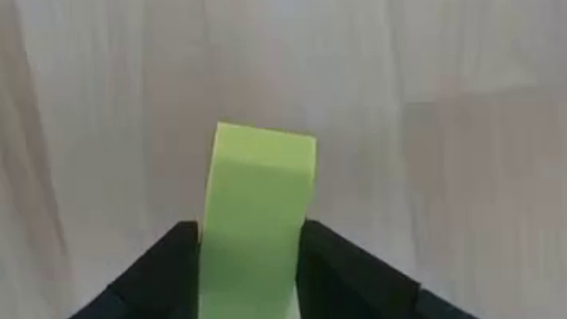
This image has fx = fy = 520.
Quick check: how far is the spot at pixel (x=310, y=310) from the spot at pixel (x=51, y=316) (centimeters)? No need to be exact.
about 8 cm
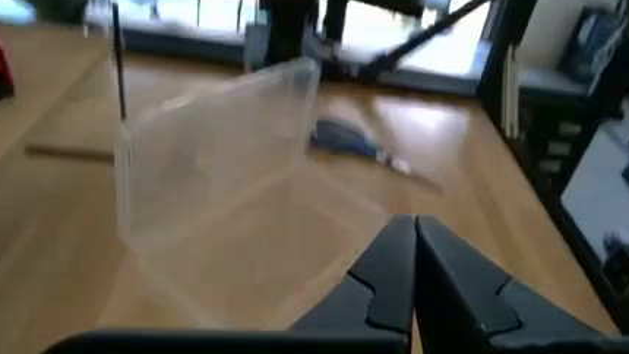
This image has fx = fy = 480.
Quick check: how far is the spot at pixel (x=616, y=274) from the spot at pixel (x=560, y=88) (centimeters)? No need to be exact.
about 55 cm
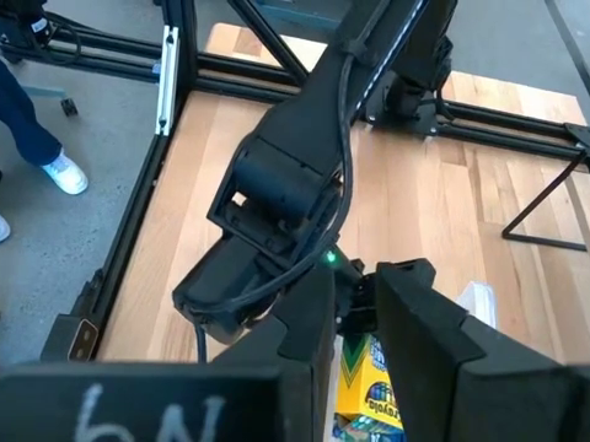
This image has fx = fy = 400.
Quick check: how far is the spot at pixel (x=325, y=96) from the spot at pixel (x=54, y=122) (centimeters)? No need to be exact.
about 175 cm
